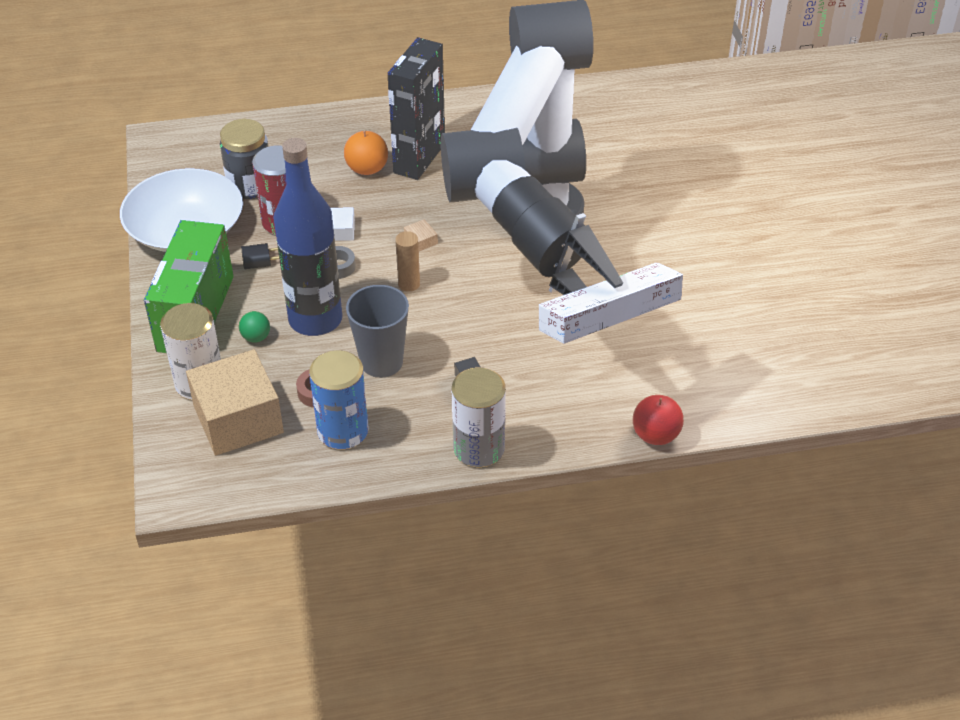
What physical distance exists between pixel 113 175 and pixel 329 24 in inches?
29.50

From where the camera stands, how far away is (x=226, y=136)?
2.124m

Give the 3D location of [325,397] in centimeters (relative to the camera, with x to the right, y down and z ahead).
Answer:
(-19.0, 4.6, 177.6)

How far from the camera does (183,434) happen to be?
1.868 meters

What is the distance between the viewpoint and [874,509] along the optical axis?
2.625m

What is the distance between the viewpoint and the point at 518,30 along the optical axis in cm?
188.4

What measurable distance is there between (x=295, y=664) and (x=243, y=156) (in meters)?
0.856

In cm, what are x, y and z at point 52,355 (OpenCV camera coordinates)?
(-85.7, -0.9, 289.7)

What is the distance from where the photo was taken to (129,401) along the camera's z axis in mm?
2811

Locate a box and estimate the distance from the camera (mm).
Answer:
(609, 303), 1713 mm

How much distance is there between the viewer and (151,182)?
7.071 feet

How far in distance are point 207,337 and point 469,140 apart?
0.417 metres

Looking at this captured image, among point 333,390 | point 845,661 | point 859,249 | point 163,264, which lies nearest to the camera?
point 333,390

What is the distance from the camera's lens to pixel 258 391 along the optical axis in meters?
1.826

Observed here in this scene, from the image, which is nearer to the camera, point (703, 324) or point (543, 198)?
point (543, 198)

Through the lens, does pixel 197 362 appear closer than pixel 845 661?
Yes

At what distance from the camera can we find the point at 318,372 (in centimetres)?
177.6

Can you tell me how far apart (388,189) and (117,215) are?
1187 millimetres
